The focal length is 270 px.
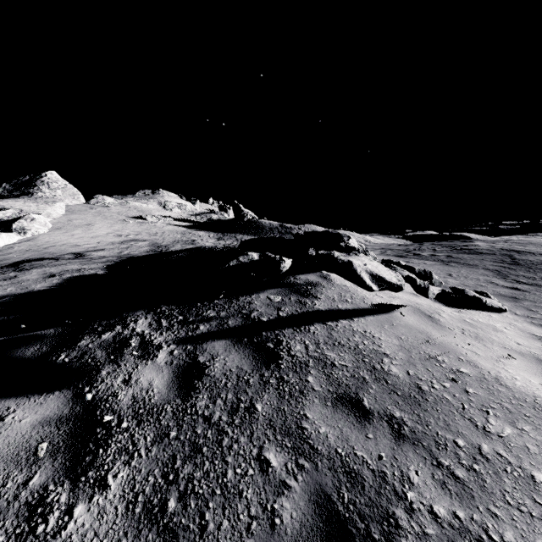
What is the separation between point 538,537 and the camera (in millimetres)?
1894

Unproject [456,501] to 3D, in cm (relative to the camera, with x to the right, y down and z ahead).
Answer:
(144, 179, 211)

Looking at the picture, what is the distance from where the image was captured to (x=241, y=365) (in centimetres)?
362

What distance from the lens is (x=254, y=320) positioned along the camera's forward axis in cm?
466

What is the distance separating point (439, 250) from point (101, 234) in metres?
29.3

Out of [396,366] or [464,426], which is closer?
[464,426]

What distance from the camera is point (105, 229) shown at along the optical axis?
95.5 ft

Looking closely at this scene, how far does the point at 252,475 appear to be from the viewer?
2.33 meters

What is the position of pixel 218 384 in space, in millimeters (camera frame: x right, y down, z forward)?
(-649, 1386, 3322)

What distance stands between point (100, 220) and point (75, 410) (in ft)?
120

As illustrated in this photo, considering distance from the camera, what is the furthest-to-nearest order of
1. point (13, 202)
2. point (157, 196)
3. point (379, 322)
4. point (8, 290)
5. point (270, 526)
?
point (157, 196) → point (13, 202) → point (8, 290) → point (379, 322) → point (270, 526)

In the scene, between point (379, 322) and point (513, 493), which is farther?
point (379, 322)

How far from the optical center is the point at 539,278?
905 centimetres

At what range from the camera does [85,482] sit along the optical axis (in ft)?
7.34

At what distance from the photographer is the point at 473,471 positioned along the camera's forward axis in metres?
2.31

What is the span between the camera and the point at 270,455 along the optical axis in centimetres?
249

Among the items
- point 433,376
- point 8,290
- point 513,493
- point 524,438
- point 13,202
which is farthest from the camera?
point 13,202

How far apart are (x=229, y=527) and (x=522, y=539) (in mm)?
2061

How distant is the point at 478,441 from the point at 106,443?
3.50 meters

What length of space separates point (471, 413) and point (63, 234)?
30508 mm

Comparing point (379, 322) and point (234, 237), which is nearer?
point (379, 322)

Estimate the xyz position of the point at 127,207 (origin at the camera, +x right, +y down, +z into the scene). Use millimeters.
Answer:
(-24465, -10753, 46188)

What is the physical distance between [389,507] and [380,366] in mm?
1641
